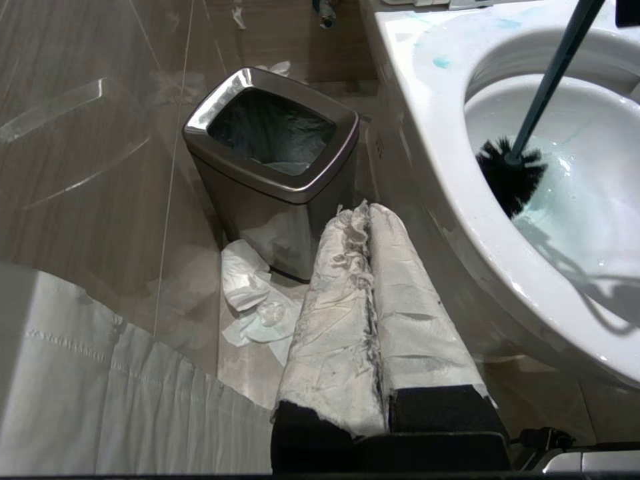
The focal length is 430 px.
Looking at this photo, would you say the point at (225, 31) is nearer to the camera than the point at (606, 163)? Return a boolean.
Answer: False
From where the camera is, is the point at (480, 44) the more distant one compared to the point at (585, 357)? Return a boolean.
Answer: True
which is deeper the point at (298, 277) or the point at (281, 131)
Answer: The point at (298, 277)
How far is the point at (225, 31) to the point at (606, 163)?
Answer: 79.1 centimetres
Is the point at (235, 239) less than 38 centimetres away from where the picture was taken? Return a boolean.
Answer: False
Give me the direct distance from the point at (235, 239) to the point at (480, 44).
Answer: 53.1 centimetres
